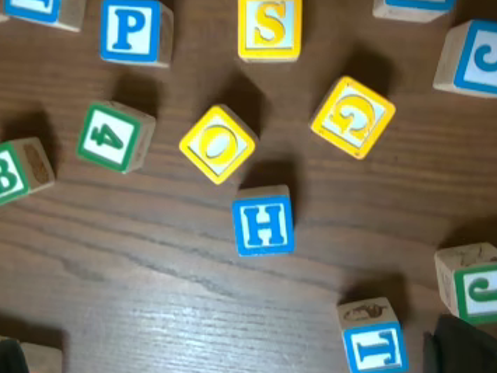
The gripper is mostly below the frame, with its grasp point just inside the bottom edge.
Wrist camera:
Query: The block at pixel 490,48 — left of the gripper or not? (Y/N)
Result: N.
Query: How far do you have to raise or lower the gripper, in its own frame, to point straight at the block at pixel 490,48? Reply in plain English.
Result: Looking through the wrist camera, the vertical separation between the gripper's forward line and the block at pixel 490,48 is 4.8 centimeters up.
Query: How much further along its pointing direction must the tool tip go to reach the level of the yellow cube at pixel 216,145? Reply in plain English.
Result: Depth-wise, along the approach, the yellow cube at pixel 216,145 lies in front of the fingers by 15.0 centimeters.
